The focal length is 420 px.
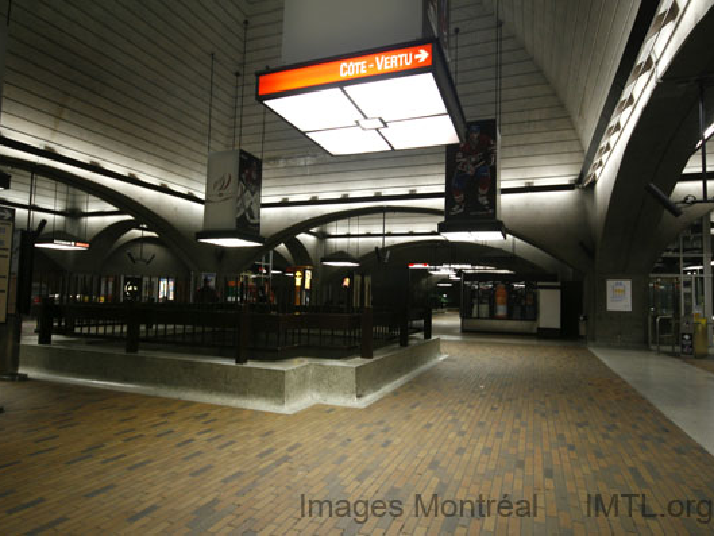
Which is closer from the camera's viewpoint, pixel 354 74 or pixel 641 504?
pixel 641 504

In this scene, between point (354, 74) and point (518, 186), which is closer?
point (354, 74)

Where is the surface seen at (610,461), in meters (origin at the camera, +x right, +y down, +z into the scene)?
(2.20, 1.67, 3.60)

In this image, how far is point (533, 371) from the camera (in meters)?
8.16

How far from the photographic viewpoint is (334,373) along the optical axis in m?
5.46

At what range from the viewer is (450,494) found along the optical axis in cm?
295

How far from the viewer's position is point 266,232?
1707cm

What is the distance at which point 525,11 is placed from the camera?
27.8 ft

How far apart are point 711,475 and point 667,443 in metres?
0.80

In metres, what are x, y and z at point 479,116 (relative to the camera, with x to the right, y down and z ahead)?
(3.42, -4.20, 11.66)

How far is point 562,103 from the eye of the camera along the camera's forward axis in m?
10.5

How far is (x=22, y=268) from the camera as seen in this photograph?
581 centimetres

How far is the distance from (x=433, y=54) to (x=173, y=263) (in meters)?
23.9

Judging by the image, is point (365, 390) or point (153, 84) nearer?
point (365, 390)

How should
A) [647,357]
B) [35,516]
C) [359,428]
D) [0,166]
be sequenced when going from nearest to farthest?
[35,516] < [359,428] < [647,357] < [0,166]

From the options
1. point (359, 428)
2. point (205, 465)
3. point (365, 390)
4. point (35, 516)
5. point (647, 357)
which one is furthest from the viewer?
point (647, 357)

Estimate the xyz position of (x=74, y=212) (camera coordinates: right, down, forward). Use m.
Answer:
(-12.15, -2.39, 18.64)

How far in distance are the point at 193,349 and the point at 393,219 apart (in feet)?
44.1

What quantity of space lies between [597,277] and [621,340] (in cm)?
204

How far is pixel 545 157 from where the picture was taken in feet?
39.2

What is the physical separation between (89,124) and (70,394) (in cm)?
824

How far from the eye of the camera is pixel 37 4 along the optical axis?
799cm

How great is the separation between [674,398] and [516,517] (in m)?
4.85
